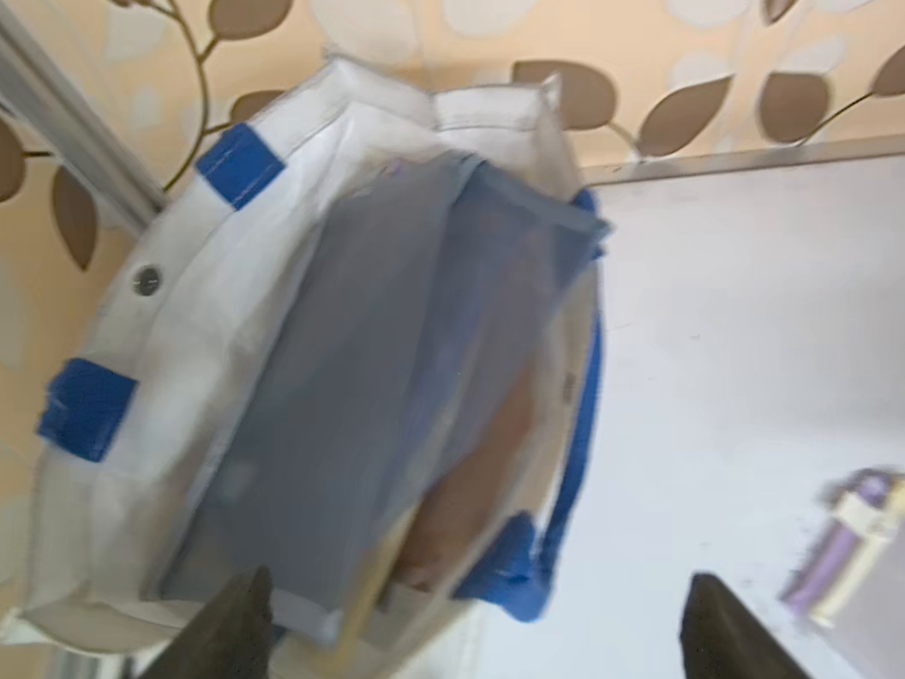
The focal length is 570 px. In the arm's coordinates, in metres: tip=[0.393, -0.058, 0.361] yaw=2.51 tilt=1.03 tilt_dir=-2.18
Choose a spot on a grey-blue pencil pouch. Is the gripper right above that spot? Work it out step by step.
Grey-blue pencil pouch: at (369, 391)
Going straight down, the gripper lands at: (500, 653)
Gap right in the image ≈ -0.059 m
Gap up in the image ≈ 0.099 m
Image right, in the arm's axes = (cos(yaw), sin(yaw)) = (cos(2.51), sin(2.51)) = (-0.807, 0.590)
Image up, in the arm's axes = (-sin(yaw), cos(yaw)) = (-0.590, -0.807)
Move = gap right × image right + gap up × image up = -0.059 × (-0.807, 0.590) + 0.099 × (-0.590, -0.807) = (-0.011, -0.115) m
Target = tip + move = (0.393, -0.058) + (-0.011, -0.115) = (0.382, -0.173) m
Length of the move = √((-0.011)² + (-0.115)²) = 0.116 m
Lined up (within 0.02 m)? 0.116 ≥ 0.02, so no
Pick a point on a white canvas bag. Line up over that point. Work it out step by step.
White canvas bag: at (155, 318)
Going straight down, the gripper lands at: (500, 653)
Gap right in the image ≈ -0.174 m
Gap up in the image ≈ 0.138 m
Image right, in the arm's axes = (cos(yaw), sin(yaw)) = (cos(2.51), sin(2.51)) = (-0.807, 0.590)
Image up, in the arm's axes = (-sin(yaw), cos(yaw)) = (-0.590, -0.807)
Move = gap right × image right + gap up × image up = -0.174 × (-0.807, 0.590) + 0.138 × (-0.590, -0.807) = (0.059, -0.214) m
Target = tip + move = (0.393, -0.058) + (0.059, -0.214) = (0.452, -0.272) m
Length of the move = √(0.059² + (-0.214)²) = 0.222 m
Already lined up (within 0.02 m)? 0.222 ≥ 0.02, so no
